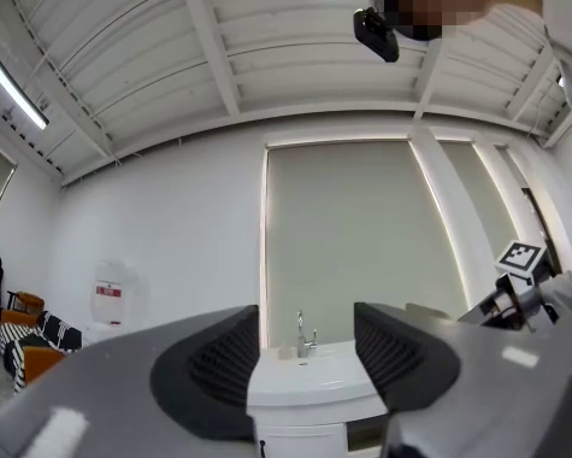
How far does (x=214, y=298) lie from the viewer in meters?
1.132

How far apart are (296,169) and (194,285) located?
127.4 centimetres

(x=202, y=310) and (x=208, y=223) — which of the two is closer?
(x=202, y=310)

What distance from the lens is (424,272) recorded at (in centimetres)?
109.6

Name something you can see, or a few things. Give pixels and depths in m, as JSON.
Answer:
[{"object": "sink", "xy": [311, 376], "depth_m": 0.649}]

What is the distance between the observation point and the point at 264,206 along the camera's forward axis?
146.4cm

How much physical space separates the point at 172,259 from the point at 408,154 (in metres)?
2.354

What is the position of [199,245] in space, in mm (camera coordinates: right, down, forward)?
(-650, 125, 1308)

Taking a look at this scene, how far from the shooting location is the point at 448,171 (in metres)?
1.202

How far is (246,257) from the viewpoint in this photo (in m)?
1.212

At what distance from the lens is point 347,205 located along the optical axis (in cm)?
140.2

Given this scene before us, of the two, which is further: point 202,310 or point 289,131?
point 289,131

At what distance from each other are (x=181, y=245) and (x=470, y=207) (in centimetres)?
235.9

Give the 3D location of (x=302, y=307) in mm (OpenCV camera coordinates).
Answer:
(106, 530, 1161)

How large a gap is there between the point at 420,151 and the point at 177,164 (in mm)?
2539

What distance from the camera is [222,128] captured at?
6.098ft

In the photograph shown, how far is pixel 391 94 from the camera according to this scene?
1371 millimetres

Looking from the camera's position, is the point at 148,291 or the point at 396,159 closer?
the point at 148,291
